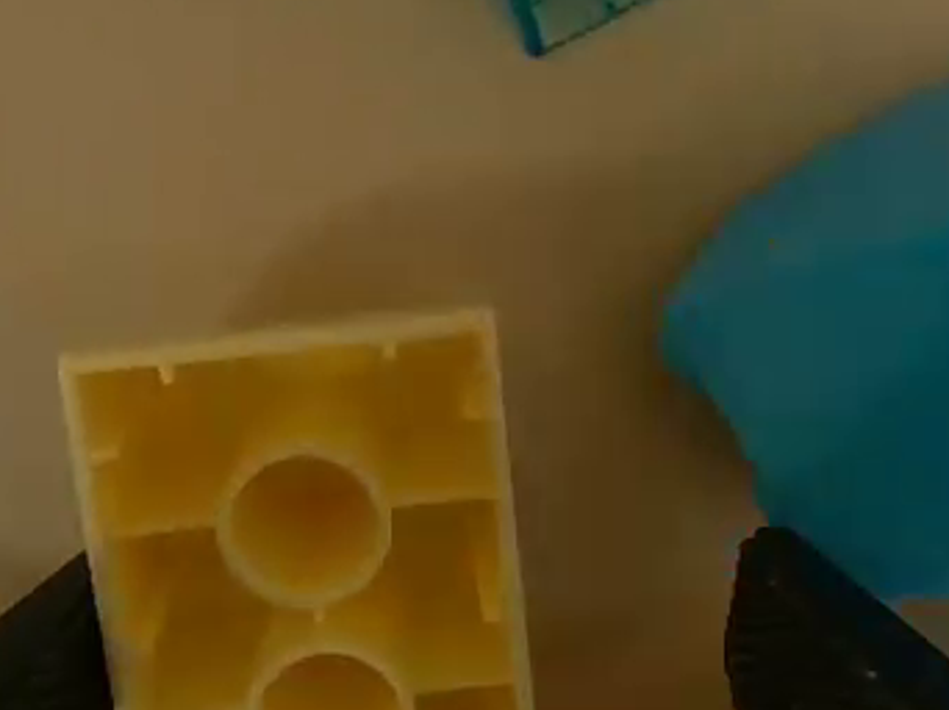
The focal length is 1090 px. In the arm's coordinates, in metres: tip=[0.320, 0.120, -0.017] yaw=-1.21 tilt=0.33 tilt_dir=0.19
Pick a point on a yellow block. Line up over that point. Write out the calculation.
Yellow block: pixel (306, 531)
Going straight down, the gripper lands at: (443, 597)
Gap right in the picture ≈ -0.012 m
Gap up in the picture ≈ 0.011 m
Picture right, in the arm's axes = (cos(yaw), sin(yaw)) = (cos(-1.21), sin(-1.21)) = (0.353, -0.936)
Picture up, in the arm's axes = (-sin(yaw), cos(yaw)) = (0.936, 0.353)
Move = gap right × picture right + gap up × picture up = -0.012 × (0.353, -0.936) + 0.011 × (0.936, 0.353) = (0.006, 0.015) m
Target = tip + move = (0.320, 0.120) + (0.006, 0.015) = (0.326, 0.135) m
Length of the move = √(0.006² + 0.015²) = 0.016 m
Lined up to begin with (within 0.02 m)? 0.016 < 0.02, so yes
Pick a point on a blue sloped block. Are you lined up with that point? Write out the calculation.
Blue sloped block: pixel (914, 334)
Going straight down, the gripper lands at: (443, 597)
Gap right in the picture ≈ 0.033 m
Gap up in the picture ≈ 0.026 m
Picture right, in the arm's axes = (cos(yaw), sin(yaw)) = (cos(-1.21), sin(-1.21)) = (0.353, -0.936)
Picture up, in the arm's axes = (-sin(yaw), cos(yaw)) = (0.936, 0.353)
Move = gap right × picture right + gap up × picture up = 0.033 × (0.353, -0.936) + 0.026 × (0.936, 0.353) = (0.036, -0.022) m
Target = tip + move = (0.320, 0.120) + (0.036, -0.022) = (0.356, 0.098) m
Length of the move = √(0.036² + (-0.022)²) = 0.042 m
Lined up (within 0.02 m)? 0.042 ≥ 0.02, so no
